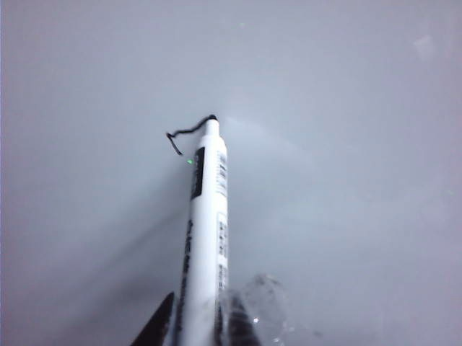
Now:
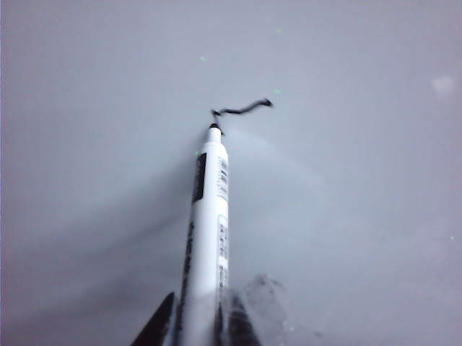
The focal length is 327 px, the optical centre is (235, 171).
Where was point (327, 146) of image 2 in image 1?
[274, 149]
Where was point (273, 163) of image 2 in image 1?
[232, 173]
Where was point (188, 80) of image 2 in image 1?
[138, 110]
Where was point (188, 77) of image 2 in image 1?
[138, 108]
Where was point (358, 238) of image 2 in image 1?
[320, 227]
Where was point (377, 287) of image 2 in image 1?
[347, 269]
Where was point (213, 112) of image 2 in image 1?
[167, 136]
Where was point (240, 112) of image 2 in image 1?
[191, 131]
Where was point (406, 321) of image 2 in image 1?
[379, 295]
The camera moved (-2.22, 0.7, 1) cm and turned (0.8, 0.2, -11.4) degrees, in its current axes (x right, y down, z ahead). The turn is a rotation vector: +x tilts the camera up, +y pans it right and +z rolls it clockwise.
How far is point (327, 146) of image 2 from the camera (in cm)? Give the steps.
Match in image 1: (274, 149)
Lens distortion: small
Without the rotation = (274, 149) rotated by (-0.8, -0.2, 11.4) degrees = (276, 162)
Shift in x = 276 − 327 = -51 px
Pixels from centre = 276 − 235 = 41 px
Depth = (focal length × move right − pixels from centre × move ahead) ÷ shift = (327 × (-2.22) − 41 × 1) ÷ (-51) = (-725.94 − 41) ÷ (-51) = -766.94 ÷ (-51) = 15.0 cm
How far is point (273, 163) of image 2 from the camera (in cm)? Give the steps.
Match in image 1: (232, 173)
Lens distortion: small
Without the rotation = (232, 173) rotated by (-0.8, -0.2, 11.4) degrees = (230, 177)
Shift in x = 230 − 273 = -43 px
Pixels from centre = 230 − 235 = -5 px
Depth = (focal length × move right − pixels from centre × move ahead) ÷ shift = (327 × (-2.22) − (-5) × 1) ÷ (-43) = (-725.94 − (-5)) ÷ (-43) = -720.94 ÷ (-43) = 16.8 cm
